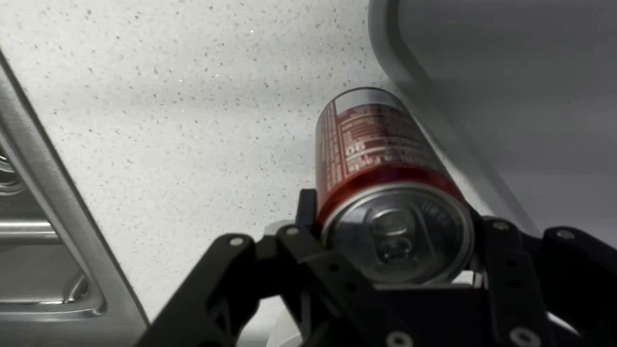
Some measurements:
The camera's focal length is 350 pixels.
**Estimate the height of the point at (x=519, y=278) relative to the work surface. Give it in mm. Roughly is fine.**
approx. 192 mm

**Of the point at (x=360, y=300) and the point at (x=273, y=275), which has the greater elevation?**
the point at (x=360, y=300)

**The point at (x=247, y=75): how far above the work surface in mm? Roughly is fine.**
approx. 0 mm

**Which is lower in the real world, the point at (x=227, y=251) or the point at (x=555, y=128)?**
the point at (x=555, y=128)

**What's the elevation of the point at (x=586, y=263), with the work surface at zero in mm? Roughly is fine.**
approx. 177 mm

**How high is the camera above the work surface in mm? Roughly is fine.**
approx. 249 mm

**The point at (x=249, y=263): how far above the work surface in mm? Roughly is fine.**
approx. 174 mm

